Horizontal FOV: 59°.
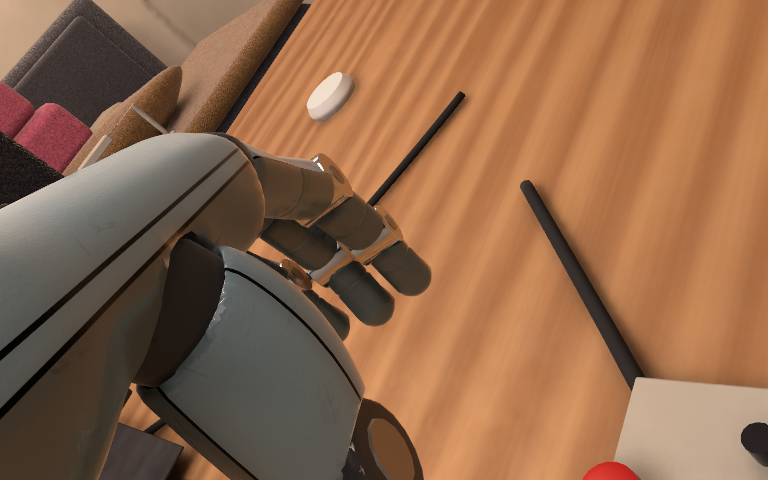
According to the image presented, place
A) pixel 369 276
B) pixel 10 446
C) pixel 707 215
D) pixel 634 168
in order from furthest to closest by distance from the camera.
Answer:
pixel 634 168 > pixel 707 215 > pixel 369 276 > pixel 10 446

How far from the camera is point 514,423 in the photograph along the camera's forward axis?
486 millimetres

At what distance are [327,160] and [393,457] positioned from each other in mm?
113

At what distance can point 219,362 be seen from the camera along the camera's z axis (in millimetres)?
103

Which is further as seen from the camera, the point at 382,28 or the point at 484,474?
the point at 382,28

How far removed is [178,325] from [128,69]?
3.749 metres

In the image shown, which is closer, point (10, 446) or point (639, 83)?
point (10, 446)

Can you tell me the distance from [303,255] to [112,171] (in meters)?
0.127

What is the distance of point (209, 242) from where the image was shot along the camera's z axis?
11.8 centimetres

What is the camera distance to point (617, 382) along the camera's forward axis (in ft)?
1.476

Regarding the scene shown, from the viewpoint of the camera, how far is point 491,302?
0.578m

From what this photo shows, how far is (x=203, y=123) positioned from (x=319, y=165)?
2234 millimetres

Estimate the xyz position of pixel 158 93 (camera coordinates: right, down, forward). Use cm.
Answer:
(-81.8, -53.2, 245.1)

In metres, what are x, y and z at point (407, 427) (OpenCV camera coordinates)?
(0.019, 0.154, 0.556)

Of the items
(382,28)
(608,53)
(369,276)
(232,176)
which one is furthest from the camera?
(382,28)

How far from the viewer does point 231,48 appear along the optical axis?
2611 millimetres

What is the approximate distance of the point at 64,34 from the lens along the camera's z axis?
331.5cm

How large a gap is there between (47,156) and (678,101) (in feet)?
7.988

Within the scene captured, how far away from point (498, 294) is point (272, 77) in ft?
3.395

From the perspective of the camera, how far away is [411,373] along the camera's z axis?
0.592 meters

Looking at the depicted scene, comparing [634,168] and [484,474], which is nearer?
[484,474]

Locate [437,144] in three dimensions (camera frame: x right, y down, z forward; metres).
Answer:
(0.064, -0.114, 0.805)

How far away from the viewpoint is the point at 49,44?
3.300 m
